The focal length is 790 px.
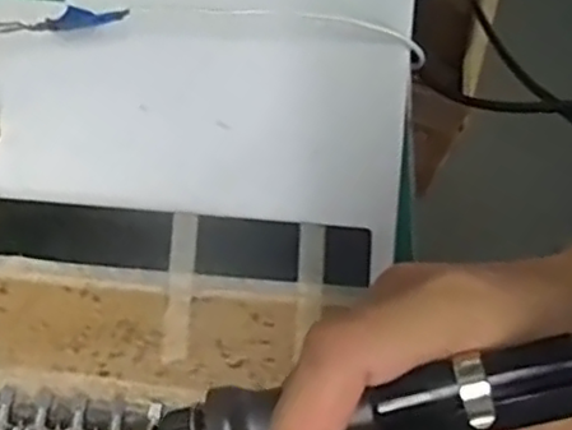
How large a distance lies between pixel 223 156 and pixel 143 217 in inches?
2.18

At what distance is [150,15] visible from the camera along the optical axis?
439 millimetres

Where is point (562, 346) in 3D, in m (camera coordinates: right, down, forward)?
(0.072, 0.034, 0.209)

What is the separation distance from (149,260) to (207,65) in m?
0.117

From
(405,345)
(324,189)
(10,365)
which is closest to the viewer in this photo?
(405,345)

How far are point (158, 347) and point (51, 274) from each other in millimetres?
64

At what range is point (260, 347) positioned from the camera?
1.217 ft

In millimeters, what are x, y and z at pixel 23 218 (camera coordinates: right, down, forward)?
(-131, 2, 394)

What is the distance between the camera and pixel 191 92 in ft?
1.408

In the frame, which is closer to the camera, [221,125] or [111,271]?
[111,271]

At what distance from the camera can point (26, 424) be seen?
351 millimetres

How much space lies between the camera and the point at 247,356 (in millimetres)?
370

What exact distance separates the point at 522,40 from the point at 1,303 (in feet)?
3.708

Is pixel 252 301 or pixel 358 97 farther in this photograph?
pixel 358 97

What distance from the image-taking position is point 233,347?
1.216ft

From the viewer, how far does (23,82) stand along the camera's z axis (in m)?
0.424

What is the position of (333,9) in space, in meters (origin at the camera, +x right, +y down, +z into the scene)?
(0.027, -0.117, 0.446)

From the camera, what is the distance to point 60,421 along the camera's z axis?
356mm

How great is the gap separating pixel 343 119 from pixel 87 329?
0.170 metres

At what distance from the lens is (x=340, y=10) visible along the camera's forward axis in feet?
1.471

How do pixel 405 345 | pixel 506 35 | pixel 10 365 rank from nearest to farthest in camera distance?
pixel 405 345 < pixel 10 365 < pixel 506 35

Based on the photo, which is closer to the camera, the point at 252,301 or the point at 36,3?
the point at 252,301

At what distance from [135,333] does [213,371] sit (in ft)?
0.136
